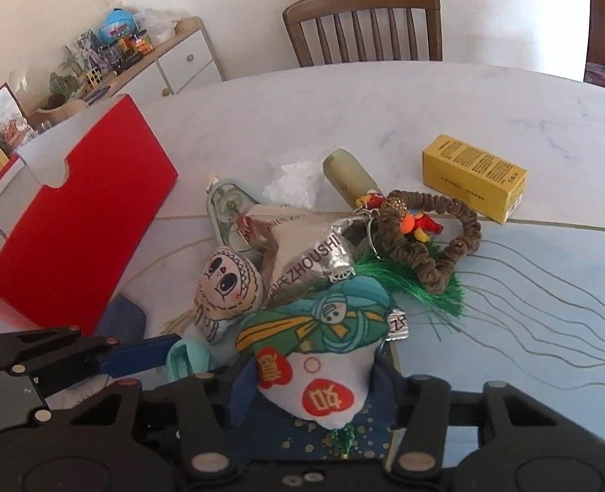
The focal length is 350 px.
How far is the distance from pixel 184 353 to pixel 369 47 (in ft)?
3.451

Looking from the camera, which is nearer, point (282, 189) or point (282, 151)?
point (282, 189)

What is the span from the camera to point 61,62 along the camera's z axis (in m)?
0.768

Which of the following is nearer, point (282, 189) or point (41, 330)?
point (41, 330)

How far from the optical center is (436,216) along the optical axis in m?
0.228

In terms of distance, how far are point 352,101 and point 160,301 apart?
28.0 cm

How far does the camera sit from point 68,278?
22.5 centimetres

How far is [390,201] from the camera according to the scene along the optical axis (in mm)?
193

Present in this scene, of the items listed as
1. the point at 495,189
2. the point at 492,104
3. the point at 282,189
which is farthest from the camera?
the point at 492,104

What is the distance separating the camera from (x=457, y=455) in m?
0.132

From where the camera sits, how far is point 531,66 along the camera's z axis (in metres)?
0.864

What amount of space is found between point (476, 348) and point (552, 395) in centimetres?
5.2

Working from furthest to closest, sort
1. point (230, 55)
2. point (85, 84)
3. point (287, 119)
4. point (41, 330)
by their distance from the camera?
point (230, 55), point (85, 84), point (287, 119), point (41, 330)

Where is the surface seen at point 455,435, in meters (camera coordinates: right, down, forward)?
(0.073, 0.090, 0.139)

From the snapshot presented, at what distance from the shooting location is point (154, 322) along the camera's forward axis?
235 millimetres

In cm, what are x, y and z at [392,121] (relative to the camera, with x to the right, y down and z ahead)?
(8.6, -12.3, 31.9)

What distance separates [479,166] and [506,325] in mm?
105

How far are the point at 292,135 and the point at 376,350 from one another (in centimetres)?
26.6

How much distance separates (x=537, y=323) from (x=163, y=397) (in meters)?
0.188

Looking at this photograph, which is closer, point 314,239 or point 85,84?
point 314,239

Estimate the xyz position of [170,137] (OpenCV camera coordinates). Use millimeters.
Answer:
(-178, -149, 435)

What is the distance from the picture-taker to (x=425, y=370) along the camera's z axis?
0.542ft

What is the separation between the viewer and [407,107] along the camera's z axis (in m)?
0.331
